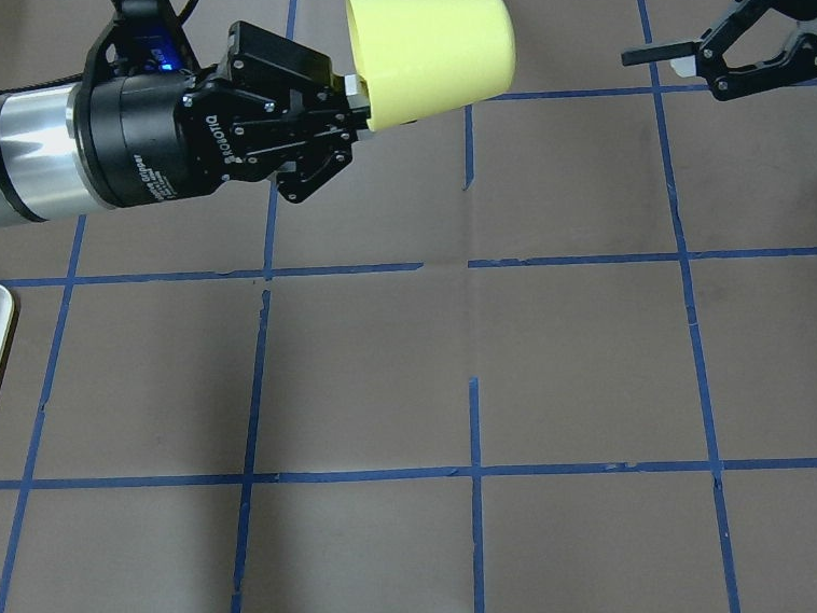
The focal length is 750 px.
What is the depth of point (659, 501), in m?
0.766
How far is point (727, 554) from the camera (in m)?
0.740
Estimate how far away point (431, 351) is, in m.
0.840
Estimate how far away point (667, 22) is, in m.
1.017
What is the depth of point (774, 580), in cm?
73.1
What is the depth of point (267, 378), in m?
0.838
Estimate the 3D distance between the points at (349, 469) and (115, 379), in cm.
29.1
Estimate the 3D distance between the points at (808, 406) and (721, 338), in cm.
11.1
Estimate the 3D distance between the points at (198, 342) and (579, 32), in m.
0.633
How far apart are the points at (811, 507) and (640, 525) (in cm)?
16.9
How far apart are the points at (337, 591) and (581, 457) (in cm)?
28.0
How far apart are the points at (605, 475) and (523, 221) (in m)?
0.309
